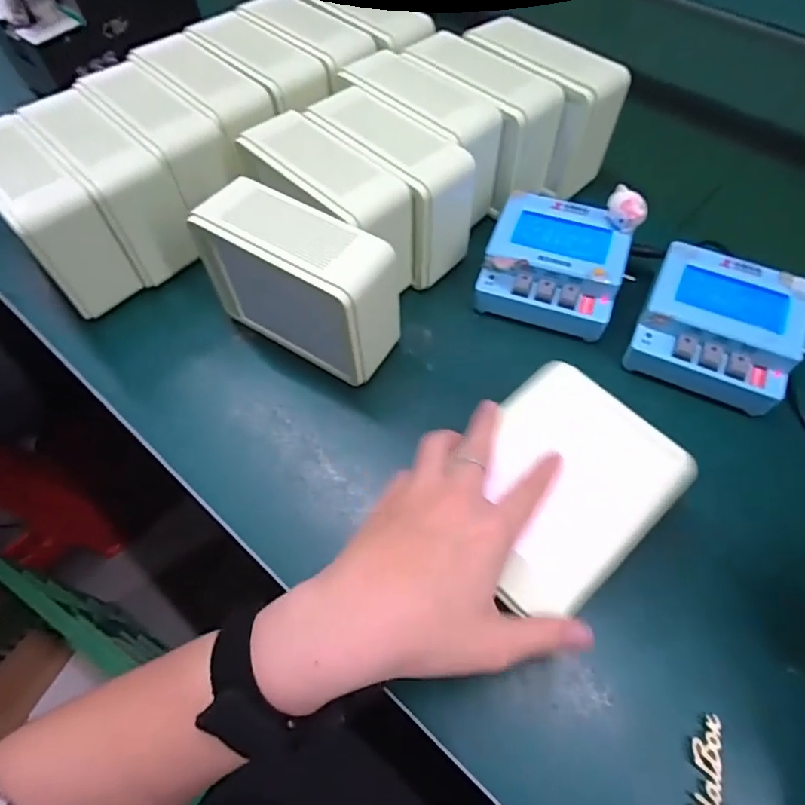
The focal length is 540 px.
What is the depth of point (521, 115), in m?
0.442
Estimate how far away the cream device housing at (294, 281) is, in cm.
38.9
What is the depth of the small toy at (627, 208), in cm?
40.8
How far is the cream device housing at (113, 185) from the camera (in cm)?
43.3
